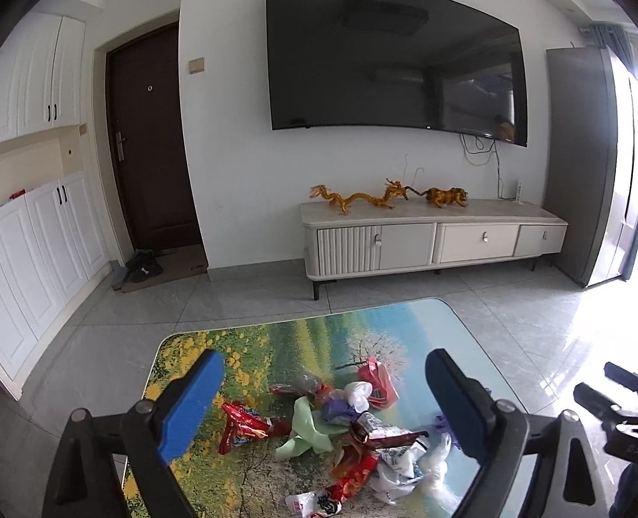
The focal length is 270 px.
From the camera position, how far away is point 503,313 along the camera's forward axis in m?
1.091

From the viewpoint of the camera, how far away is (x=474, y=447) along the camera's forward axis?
0.187 feet

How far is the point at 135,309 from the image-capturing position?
1.319 m

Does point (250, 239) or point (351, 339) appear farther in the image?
point (250, 239)

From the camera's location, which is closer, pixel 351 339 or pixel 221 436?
pixel 221 436

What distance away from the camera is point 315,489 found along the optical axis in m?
0.215

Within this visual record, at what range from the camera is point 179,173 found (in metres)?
1.794

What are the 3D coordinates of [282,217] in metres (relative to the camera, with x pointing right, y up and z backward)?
(-0.198, 0.224, -1.409)

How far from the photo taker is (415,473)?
196 mm

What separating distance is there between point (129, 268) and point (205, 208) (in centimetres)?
96.3

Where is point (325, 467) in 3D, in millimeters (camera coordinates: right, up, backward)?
(6, -243, -240)

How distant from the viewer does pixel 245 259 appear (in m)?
1.517

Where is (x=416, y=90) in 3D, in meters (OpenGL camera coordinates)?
(0.485, 0.870, -1.088)

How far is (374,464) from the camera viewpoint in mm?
207

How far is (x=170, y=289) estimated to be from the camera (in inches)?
59.09

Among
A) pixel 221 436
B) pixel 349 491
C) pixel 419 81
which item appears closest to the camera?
pixel 349 491

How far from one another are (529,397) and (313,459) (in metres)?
0.932

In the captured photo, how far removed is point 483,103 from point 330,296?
4.687 ft

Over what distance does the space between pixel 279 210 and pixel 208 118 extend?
63.8 centimetres

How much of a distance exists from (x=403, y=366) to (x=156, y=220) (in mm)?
2237

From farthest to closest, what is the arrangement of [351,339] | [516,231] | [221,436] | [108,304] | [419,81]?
[108,304] → [516,231] → [419,81] → [351,339] → [221,436]

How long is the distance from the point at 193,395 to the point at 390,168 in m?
1.414

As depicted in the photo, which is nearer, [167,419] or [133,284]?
[167,419]
